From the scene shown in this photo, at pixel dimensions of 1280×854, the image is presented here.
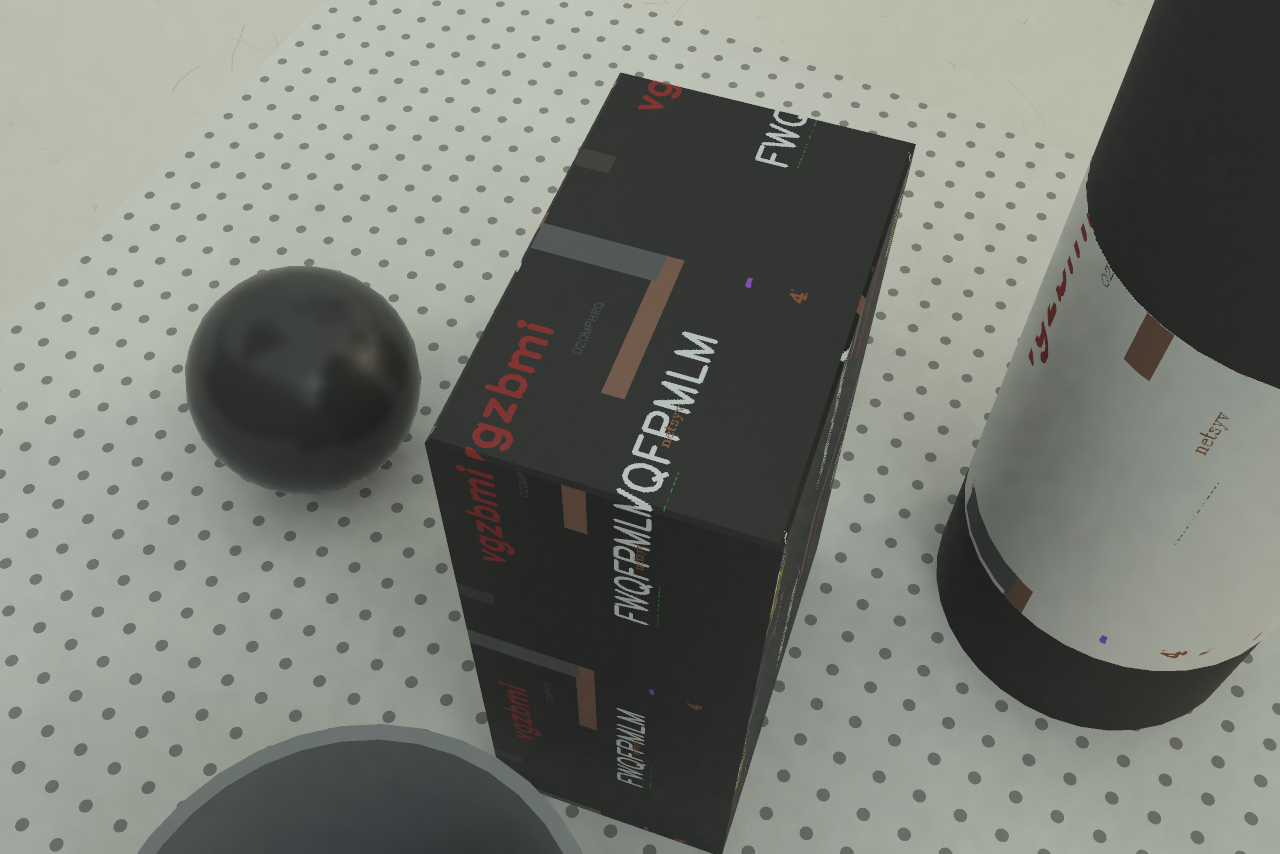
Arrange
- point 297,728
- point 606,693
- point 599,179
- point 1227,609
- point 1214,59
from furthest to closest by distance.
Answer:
point 297,728
point 1227,609
point 606,693
point 599,179
point 1214,59

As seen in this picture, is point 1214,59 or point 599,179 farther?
point 599,179

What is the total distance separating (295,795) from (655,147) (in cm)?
14.4

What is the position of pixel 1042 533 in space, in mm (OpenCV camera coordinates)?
(95, 25, 314)

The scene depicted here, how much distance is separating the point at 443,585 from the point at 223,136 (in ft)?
0.687

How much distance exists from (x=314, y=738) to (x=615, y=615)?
0.196 feet

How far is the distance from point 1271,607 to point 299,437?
0.247m

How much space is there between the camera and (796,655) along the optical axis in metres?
0.377

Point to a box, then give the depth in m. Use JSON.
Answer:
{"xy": [662, 444], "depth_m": 0.219}

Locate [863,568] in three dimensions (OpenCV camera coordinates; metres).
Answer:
(0.066, 0.042, 0.392)

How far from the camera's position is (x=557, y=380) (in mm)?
226

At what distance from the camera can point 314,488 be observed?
1.238 feet

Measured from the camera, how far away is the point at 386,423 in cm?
37.3

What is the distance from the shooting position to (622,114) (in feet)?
0.863

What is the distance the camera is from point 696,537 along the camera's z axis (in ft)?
0.704

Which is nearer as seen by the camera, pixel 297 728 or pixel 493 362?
pixel 493 362

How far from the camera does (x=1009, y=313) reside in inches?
17.62

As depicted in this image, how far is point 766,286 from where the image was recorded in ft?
0.782
